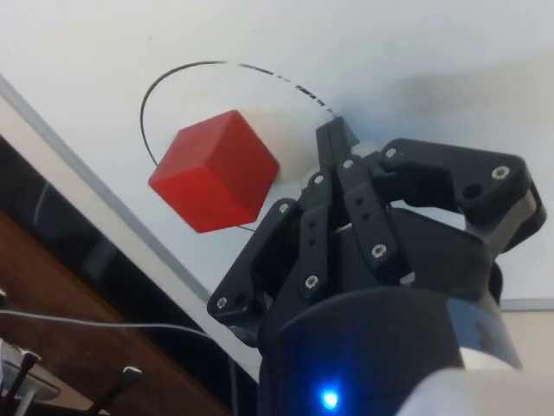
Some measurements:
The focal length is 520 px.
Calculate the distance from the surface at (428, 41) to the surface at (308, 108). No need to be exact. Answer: about 7 cm
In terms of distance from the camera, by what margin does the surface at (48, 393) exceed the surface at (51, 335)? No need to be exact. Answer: about 33 cm
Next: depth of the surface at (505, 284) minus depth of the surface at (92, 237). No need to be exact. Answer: about -21 cm
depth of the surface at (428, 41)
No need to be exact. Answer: about 24 cm
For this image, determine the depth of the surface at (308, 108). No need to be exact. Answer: about 29 cm
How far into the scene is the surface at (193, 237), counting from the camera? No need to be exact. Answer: about 44 cm
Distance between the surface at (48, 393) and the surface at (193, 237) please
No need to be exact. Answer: about 99 cm
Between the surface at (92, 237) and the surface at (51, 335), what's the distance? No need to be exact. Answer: about 41 cm
